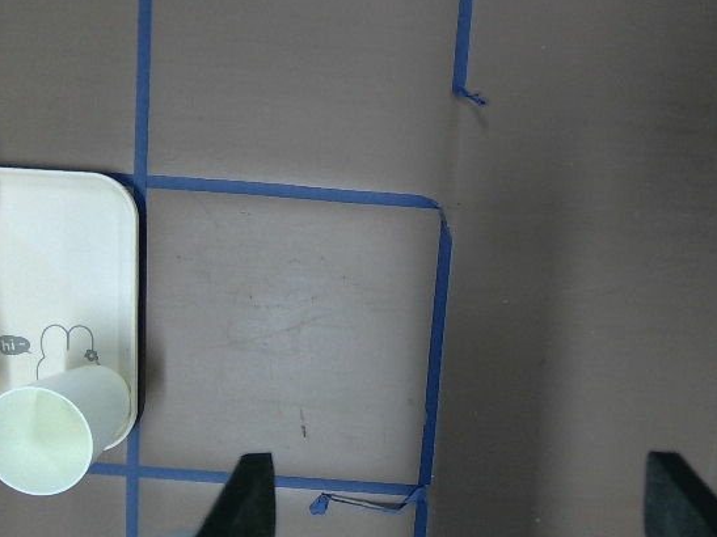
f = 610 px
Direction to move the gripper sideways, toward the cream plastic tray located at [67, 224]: left.
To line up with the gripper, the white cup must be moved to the right in this image.
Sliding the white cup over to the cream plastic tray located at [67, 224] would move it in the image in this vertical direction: up.
